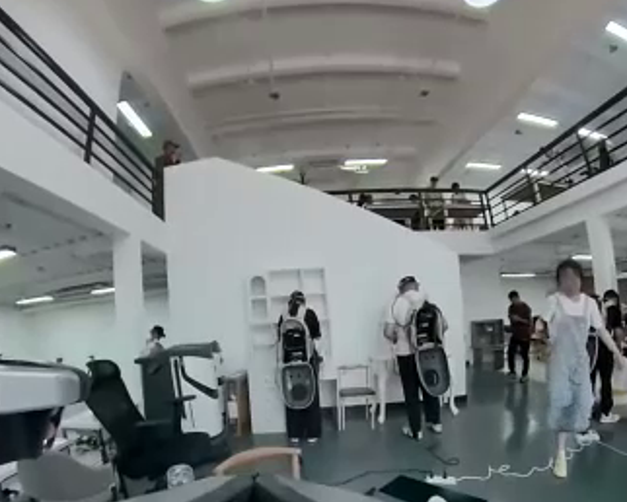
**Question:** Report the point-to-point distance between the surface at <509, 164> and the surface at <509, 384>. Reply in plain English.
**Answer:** They're about 6.51 meters apart.

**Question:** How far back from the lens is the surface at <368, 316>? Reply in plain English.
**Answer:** It's 3.58 meters away.

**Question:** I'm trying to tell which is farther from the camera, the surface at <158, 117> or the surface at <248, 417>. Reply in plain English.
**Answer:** My answer is the surface at <158, 117>.

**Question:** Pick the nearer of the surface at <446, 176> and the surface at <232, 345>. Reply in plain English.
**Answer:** That would be the surface at <232, 345>.

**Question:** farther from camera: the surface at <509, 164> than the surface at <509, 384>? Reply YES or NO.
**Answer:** YES

